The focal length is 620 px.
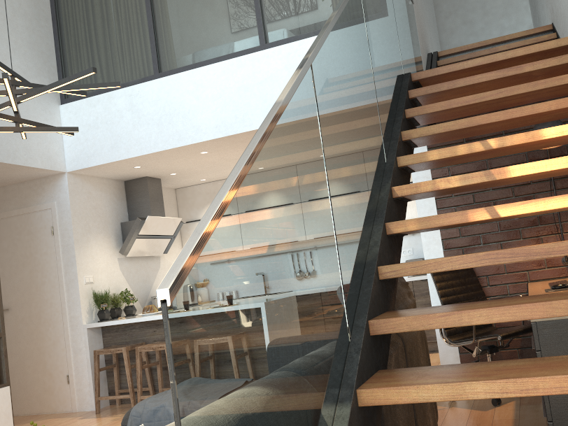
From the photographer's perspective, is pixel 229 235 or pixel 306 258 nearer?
pixel 229 235

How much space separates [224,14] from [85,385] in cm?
386

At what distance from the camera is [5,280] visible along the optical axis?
6617mm

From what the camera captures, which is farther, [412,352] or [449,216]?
[412,352]

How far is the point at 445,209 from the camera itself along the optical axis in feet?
16.3

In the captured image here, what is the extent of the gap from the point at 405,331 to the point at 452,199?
3.13 m

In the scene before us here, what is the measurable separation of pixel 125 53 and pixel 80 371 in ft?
10.5

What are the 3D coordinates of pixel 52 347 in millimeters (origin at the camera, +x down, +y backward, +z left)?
(1366, -6360, 2354)

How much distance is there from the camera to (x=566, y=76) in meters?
3.28

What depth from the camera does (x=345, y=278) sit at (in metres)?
2.06

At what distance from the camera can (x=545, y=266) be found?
4.69m

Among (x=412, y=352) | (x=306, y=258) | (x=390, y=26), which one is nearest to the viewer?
(x=306, y=258)

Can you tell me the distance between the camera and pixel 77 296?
6272mm

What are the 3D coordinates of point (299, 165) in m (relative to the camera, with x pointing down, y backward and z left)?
(-0.14, -1.81, -0.05)

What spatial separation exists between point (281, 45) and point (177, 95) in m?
1.13

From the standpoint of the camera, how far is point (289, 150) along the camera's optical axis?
1756 millimetres

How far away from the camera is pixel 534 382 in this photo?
1.64m

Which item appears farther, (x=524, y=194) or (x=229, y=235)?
(x=524, y=194)

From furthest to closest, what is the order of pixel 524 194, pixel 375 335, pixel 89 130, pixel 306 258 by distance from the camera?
1. pixel 89 130
2. pixel 524 194
3. pixel 375 335
4. pixel 306 258

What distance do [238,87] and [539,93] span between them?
118 inches

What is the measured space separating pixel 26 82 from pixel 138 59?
295 cm

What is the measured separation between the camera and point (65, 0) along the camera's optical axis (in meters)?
6.55

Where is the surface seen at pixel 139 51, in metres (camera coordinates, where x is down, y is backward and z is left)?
(-1.59, -6.19, 1.42)
